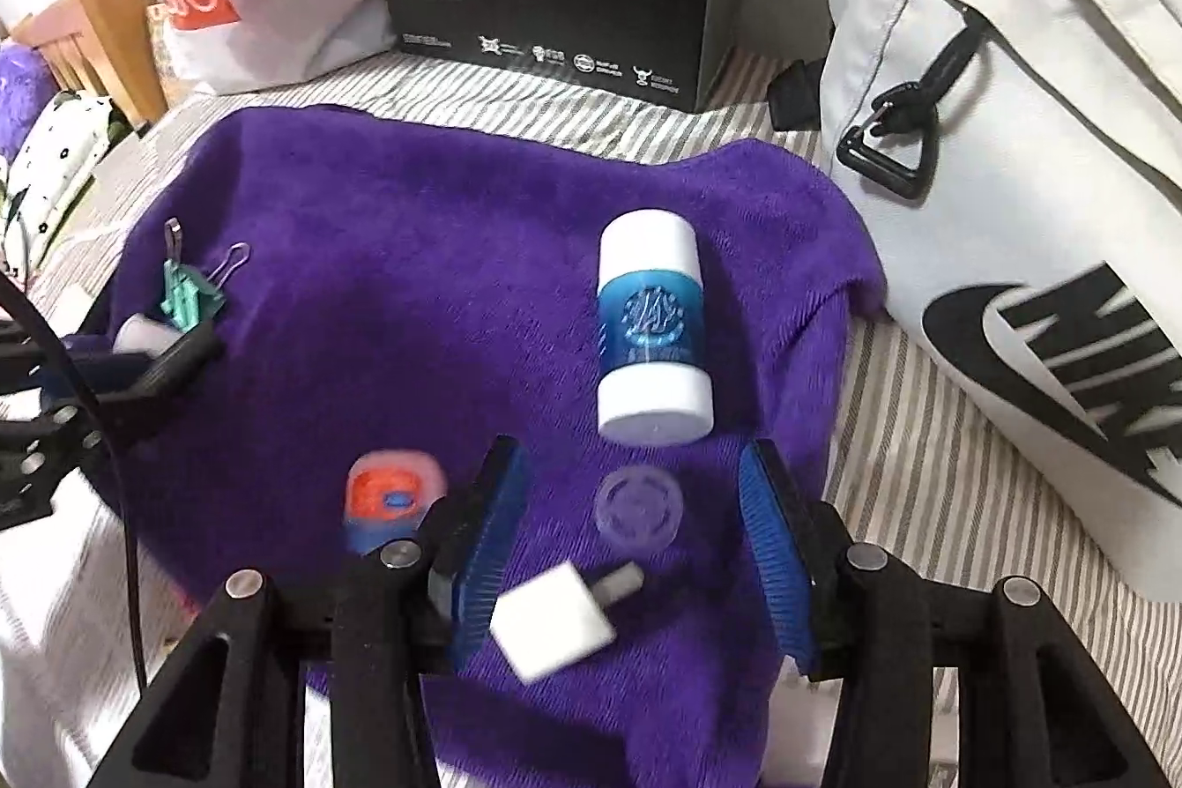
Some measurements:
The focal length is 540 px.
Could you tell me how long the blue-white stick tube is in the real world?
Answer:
About 8.1 cm.
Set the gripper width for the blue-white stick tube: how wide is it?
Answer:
About 3.3 cm.
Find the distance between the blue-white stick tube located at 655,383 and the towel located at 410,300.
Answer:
About 11.6 cm.
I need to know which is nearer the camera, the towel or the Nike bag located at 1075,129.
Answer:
The Nike bag.
